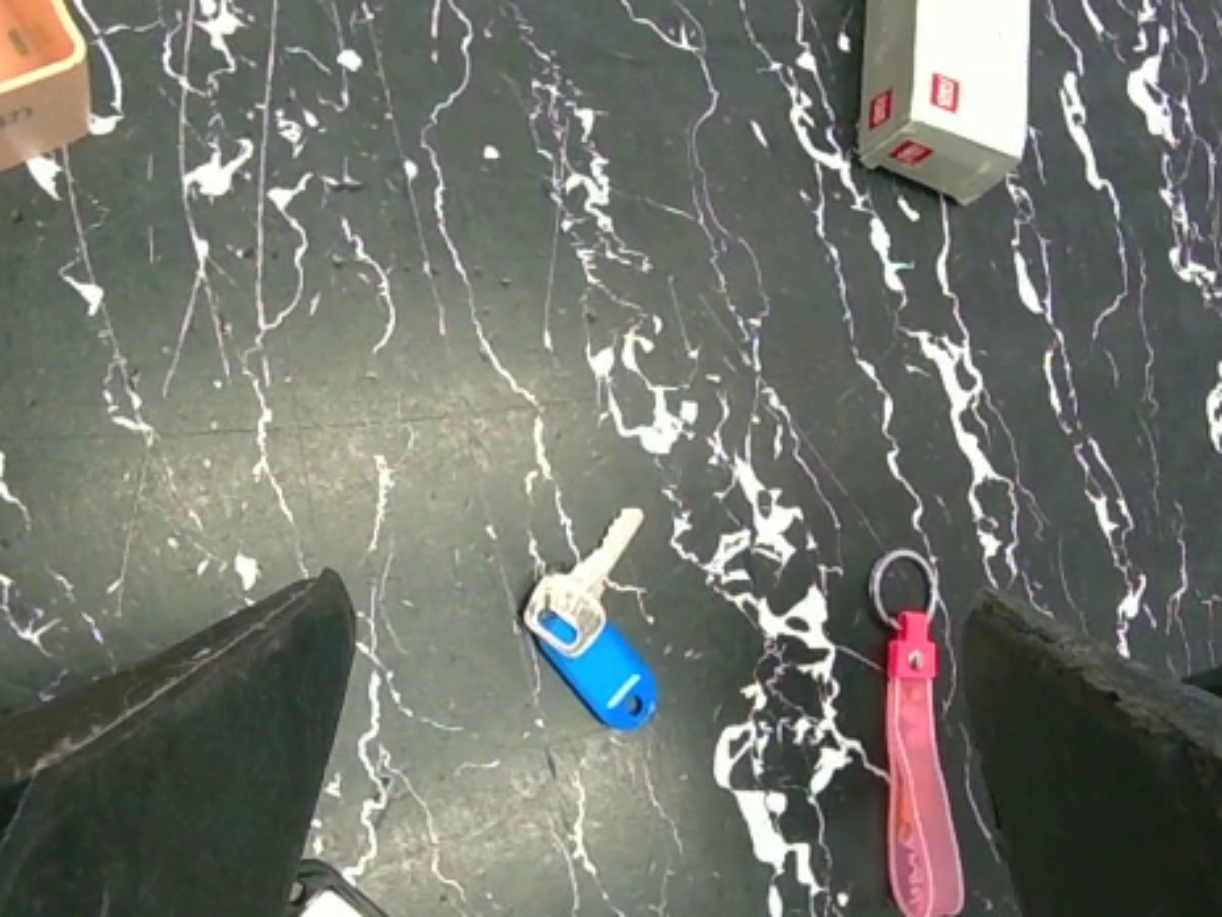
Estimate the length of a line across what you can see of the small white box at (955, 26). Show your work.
True size ≈ 6.0 cm
Edges: (868, 21), (1029, 31)
Size in the image = √((1029 - 868)² + (31 - 21)²) = 161 px
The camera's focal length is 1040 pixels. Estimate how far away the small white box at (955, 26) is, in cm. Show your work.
Distance = focal length × true size / size in the image = 1040 × 6.0 / 161 = 38.8 cm
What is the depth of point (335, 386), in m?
0.295
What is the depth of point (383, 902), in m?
0.286
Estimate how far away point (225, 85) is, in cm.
29.1
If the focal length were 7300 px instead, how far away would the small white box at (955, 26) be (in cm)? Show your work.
Distance = focal length × true size / size in the image = 7300 × 6.0 / 161 = 272.0 cm
